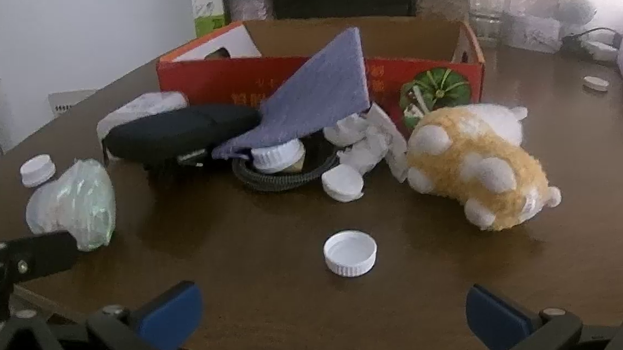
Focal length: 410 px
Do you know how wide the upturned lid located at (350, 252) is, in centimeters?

That'd be about 3.1 cm.

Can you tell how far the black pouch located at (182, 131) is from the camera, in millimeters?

Close to 297 mm.

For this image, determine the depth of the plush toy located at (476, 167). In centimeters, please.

It's roughly 24.1 cm from the lens.

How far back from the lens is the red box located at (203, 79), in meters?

Maybe 0.398 m.

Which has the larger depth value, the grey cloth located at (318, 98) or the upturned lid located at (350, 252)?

That would be the grey cloth.

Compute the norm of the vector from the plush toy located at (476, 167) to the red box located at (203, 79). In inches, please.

My estimate is 11.5 in.

